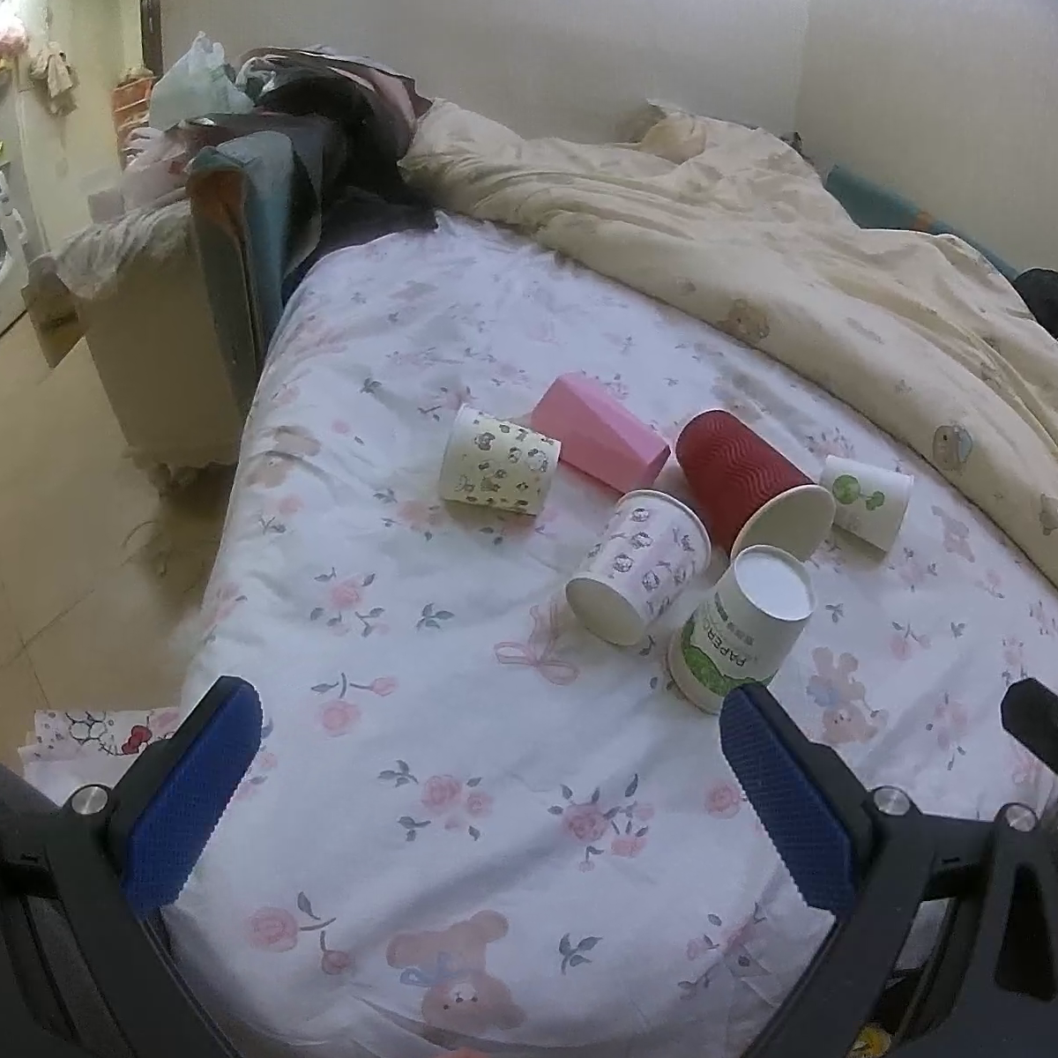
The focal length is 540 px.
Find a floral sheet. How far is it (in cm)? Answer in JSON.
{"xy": [483, 832], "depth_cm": 22.3}
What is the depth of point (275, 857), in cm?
19.3
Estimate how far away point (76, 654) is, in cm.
77.2
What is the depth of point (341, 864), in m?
0.199
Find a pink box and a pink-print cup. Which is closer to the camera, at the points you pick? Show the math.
Pink box: at (606, 442), depth ≈ 37.9 cm
Pink-print cup: at (654, 546), depth ≈ 29.1 cm
Comparison: 29.1 < 37.9
Closer: pink-print cup
